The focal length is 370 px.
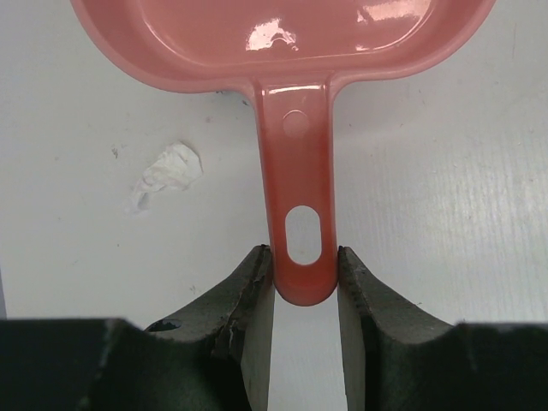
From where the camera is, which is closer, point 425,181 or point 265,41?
point 265,41

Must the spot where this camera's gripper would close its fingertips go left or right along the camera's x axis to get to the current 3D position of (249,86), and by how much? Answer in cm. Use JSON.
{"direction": "left", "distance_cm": 2.2}

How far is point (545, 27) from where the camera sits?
9.20 inches

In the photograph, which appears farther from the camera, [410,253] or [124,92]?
[124,92]

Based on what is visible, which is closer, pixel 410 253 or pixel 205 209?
pixel 410 253

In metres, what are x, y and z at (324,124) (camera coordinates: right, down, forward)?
(0.017, -0.027, 0.122)

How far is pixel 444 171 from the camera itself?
258 mm

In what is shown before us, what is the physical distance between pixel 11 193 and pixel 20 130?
2.51 inches

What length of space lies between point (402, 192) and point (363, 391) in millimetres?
220

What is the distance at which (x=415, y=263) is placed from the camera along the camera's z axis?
0.266 metres

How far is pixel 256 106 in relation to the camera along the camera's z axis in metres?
0.124

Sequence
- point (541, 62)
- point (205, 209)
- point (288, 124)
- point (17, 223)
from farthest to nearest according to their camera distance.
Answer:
point (17, 223) → point (205, 209) → point (541, 62) → point (288, 124)

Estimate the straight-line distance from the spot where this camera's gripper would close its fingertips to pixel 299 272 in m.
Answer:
0.017

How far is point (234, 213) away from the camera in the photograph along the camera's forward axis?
316 mm

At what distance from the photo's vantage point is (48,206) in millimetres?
385

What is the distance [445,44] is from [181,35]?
9.1cm

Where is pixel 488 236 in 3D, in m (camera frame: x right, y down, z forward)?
(0.152, 0.022, 0.248)

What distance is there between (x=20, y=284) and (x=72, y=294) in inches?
2.65

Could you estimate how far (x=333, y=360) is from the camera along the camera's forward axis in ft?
0.947

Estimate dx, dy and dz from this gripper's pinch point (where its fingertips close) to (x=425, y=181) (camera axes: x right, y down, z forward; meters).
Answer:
(0.097, -0.037, 0.114)

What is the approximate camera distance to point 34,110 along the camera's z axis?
15.29 inches

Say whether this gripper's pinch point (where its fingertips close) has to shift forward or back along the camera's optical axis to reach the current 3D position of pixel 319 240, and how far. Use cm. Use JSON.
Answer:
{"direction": "back", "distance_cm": 1.9}

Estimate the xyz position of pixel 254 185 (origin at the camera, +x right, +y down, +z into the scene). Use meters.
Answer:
(-0.015, -0.016, 0.309)

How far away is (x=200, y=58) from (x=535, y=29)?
236mm

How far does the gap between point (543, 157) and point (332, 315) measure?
0.623 feet

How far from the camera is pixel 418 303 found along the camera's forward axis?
26.6 cm

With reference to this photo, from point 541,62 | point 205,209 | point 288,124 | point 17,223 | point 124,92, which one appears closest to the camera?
point 288,124
